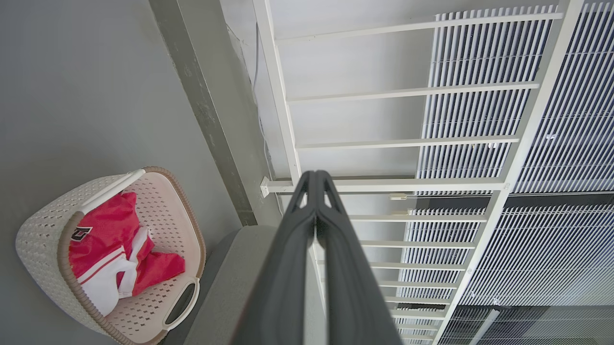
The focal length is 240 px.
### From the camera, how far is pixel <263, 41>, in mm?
~706 millimeters

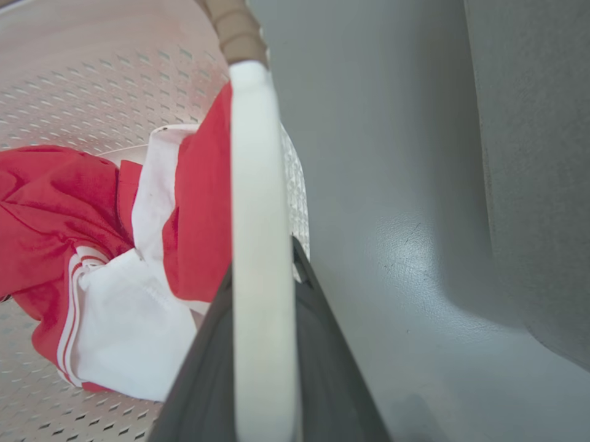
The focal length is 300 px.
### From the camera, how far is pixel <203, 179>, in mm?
~118 millimeters

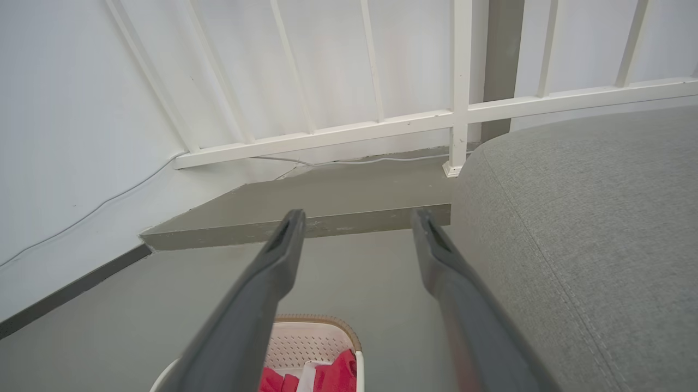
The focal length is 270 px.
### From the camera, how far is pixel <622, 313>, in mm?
~163 millimeters

